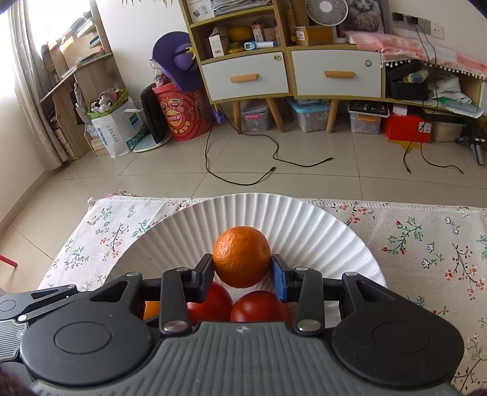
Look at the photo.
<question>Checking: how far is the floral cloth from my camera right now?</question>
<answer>15.5 cm</answer>
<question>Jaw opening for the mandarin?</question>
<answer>3.4 cm</answer>
